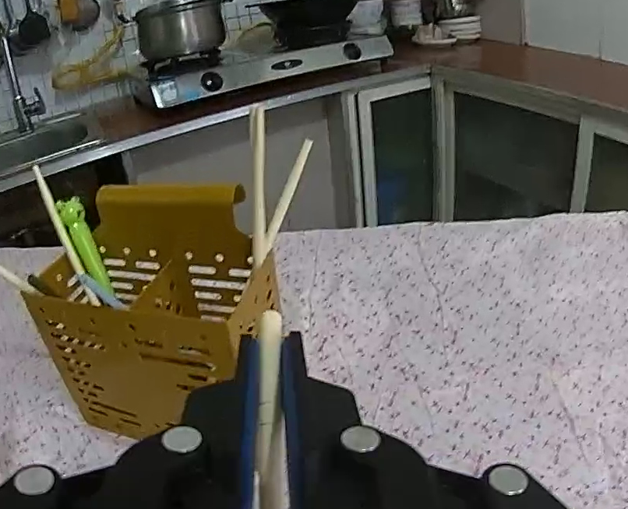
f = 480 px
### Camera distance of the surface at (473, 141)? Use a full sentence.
The surface at (473, 141) is at a depth of 137 centimetres.

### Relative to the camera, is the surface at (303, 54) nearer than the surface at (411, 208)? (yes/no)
Yes

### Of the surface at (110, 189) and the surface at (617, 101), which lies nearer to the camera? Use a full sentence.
Looking at the surface at (110, 189) and the surface at (617, 101), what sits nearer the lens is the surface at (110, 189).

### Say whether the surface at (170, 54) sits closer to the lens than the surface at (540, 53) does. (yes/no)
Yes

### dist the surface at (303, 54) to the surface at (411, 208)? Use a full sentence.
From the surface at (303, 54) to the surface at (411, 208) it is 63 centimetres.

